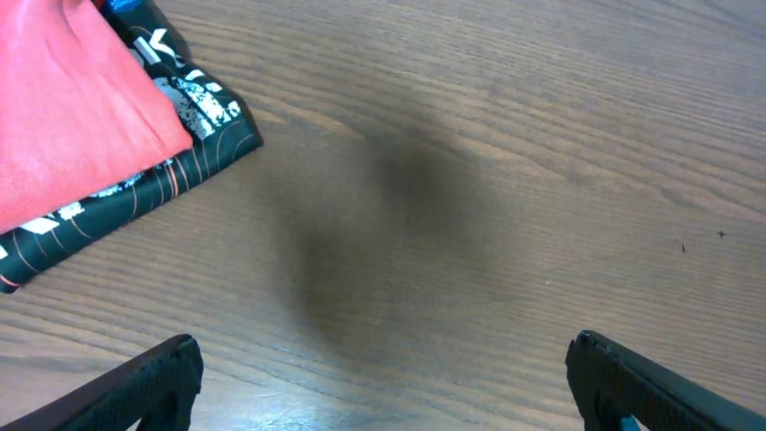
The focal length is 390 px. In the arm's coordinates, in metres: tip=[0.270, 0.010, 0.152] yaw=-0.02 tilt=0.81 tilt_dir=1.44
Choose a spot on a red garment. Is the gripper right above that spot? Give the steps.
Red garment: pixel (91, 127)
Spot straight below the gripper: (353, 355)
Offset right in the picture ≈ -0.148 m
Offset up in the picture ≈ 0.113 m
Picture right, in the arm's axes = (cos(yaw), sin(yaw)) = (cos(-0.02), sin(-0.02)) = (1.000, -0.020)
Picture up, in the arm's axes = (-sin(yaw), cos(yaw)) = (0.020, 1.000)
Move = offset right · picture right + offset up · picture up = -0.148 · (1.000, -0.020) + 0.113 · (0.020, 1.000) = (-0.146, 0.116) m
Target = tip + move = (0.270, 0.010) + (-0.146, 0.116) = (0.124, 0.126) m
Distance to move = √((-0.146)² + 0.116²) = 0.186 m
Lined up (within 0.02 m)? 0.186 ≥ 0.02, so no
